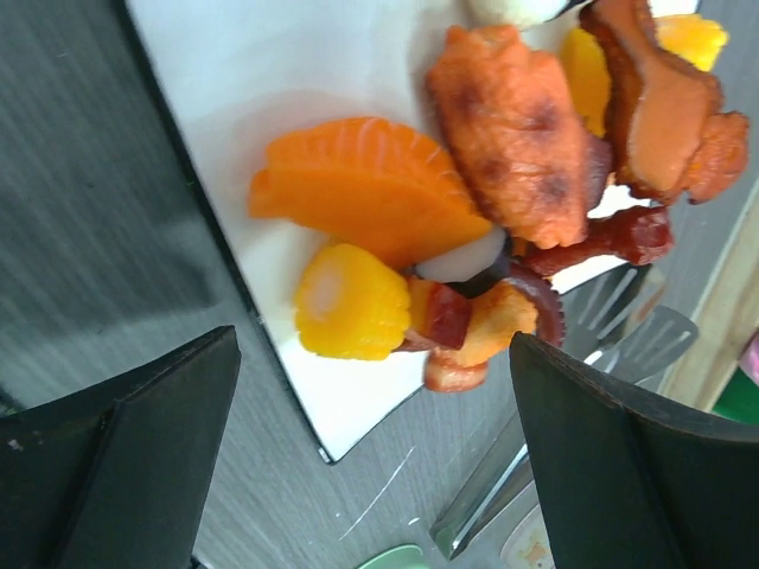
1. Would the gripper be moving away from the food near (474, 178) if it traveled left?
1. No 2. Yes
2
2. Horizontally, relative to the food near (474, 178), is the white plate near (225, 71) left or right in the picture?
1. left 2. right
1
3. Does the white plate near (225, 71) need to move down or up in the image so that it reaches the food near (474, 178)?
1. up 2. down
2
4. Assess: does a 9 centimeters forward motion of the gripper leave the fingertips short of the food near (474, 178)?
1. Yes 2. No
2
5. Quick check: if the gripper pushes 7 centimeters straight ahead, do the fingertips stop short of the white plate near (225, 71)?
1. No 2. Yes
1
